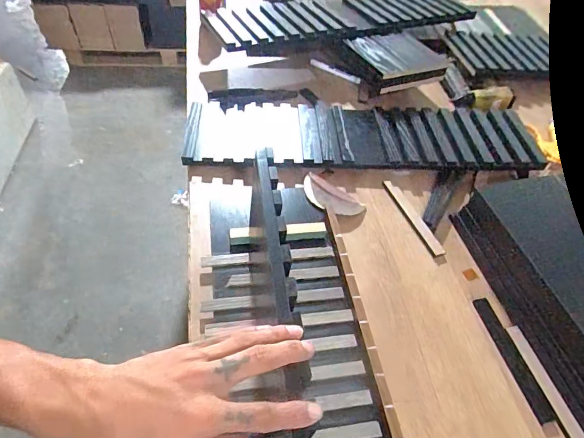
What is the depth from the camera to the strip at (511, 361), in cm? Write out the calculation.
Edge pixels: (479, 299), (549, 422)
True span parallel to the image plane ≈ 19.9 cm
Apparent span = sqrt((549 - 479)^2 + (422 - 299)^2) = 142 px
Focal length ≈ 410 px
Distance from the camera = focal length * true span / apparent span = 410 * 19.9 / 142 = 57.5 cm
